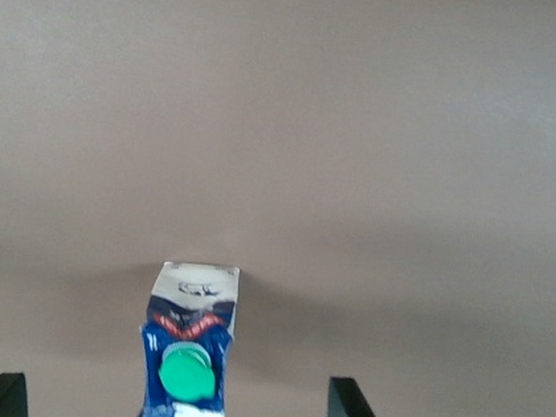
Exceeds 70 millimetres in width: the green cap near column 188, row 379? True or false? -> False.
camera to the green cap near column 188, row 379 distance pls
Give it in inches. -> 13.8 inches.
